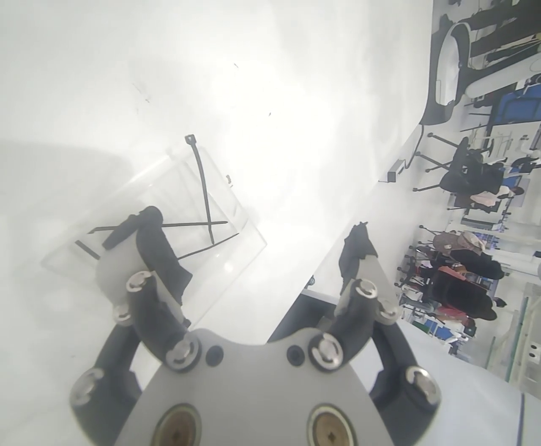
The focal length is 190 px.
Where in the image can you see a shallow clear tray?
(236, 210)

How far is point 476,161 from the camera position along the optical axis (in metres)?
2.30

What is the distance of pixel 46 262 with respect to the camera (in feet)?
0.37

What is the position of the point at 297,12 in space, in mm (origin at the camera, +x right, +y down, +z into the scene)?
(35, -197, 177)

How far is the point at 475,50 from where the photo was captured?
5.726 ft

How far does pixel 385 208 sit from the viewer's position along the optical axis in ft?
7.18

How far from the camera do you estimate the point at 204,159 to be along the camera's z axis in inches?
6.10

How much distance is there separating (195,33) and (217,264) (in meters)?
0.18

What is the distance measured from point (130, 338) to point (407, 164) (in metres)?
2.86

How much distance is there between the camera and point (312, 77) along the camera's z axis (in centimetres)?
20.7

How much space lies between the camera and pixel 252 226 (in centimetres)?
20.1

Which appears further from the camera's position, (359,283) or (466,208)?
(466,208)

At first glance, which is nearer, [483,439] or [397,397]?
[397,397]

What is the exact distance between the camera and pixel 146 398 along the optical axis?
0.05 m

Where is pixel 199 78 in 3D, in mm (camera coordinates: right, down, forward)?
(-45, -106, 140)

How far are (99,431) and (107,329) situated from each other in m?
0.11

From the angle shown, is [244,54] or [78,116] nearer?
[78,116]

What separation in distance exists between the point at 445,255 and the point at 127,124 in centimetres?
416.7
